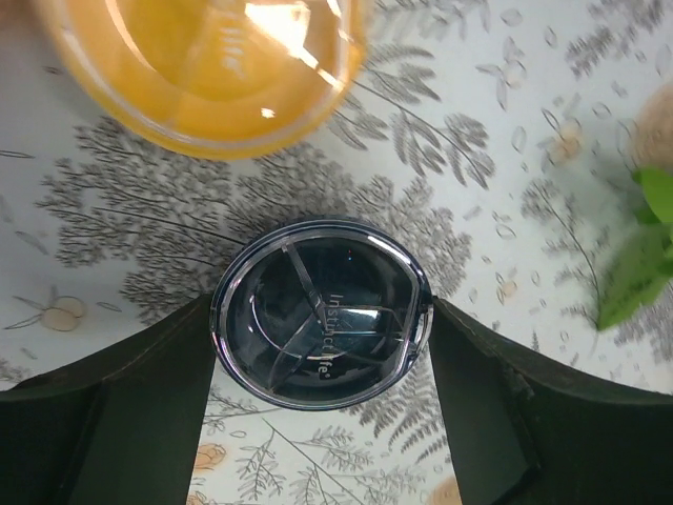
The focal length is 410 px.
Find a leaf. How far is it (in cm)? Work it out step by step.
Location: (655, 181)
Endpoints: (656, 169), (656, 216)
Size in the image = 216 - 169 = 47 px
True size ~ 1.6 cm
Depth = focal length * true size / size in the image = 410 * 1.6 / 47 = 14.0 cm
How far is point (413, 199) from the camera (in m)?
0.153
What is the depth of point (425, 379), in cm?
20.4
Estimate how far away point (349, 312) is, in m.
0.135
